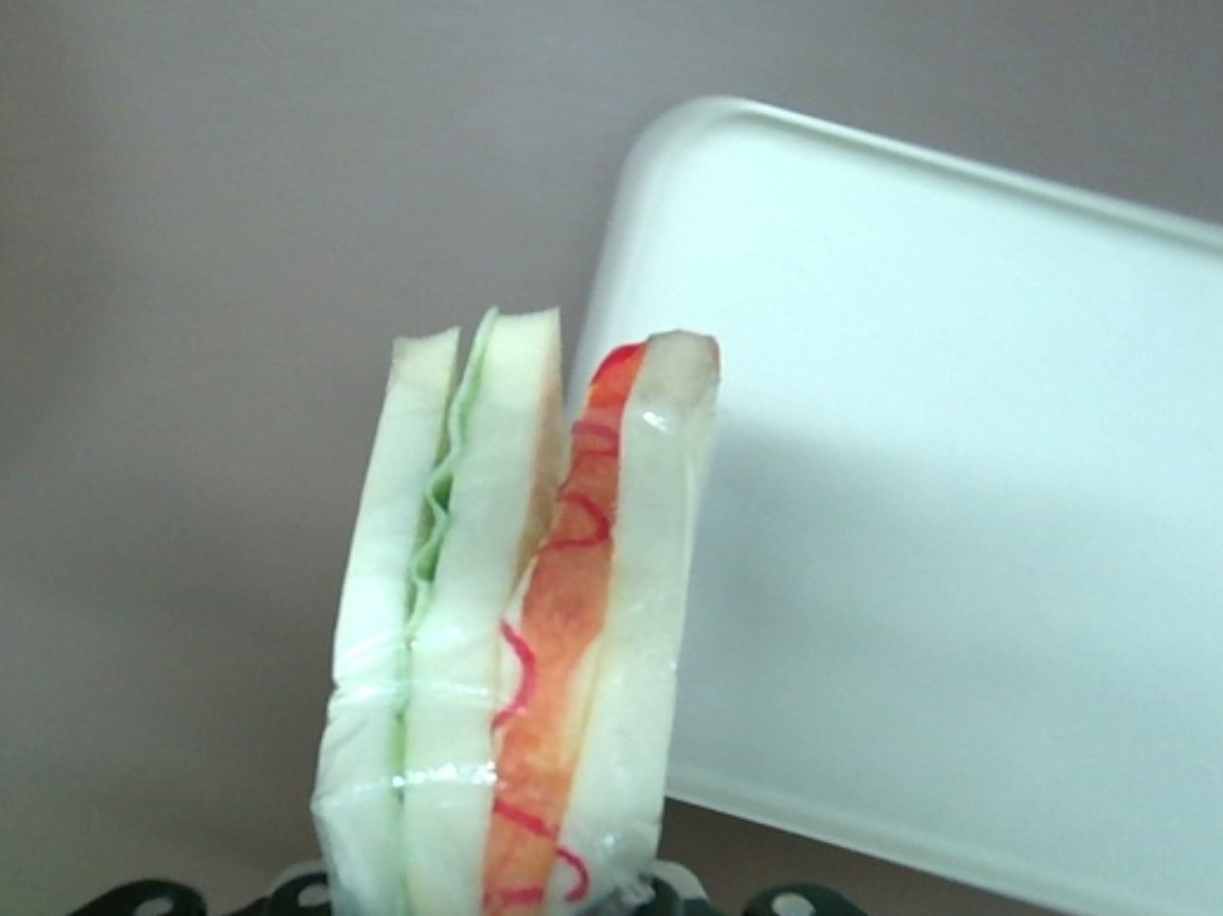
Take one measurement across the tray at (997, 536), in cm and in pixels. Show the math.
Real span: about 27.3 cm
Edge pixels: (896, 861), (1074, 191)
Apparent span = sqrt((1074 - 896)^2 + (861 - 191)^2) = 693 px
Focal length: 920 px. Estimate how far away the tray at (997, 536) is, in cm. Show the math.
Distance from the camera = focal length * real span / apparent span = 920 * 27.3 / 693 = 36.2 cm
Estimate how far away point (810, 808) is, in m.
0.39
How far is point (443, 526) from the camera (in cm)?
12.0
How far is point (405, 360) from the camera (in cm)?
14.1
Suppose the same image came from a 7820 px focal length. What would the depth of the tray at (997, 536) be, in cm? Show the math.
Distance from the camera = focal length * real span / apparent span = 7820 * 27.3 / 693 = 308.1 cm
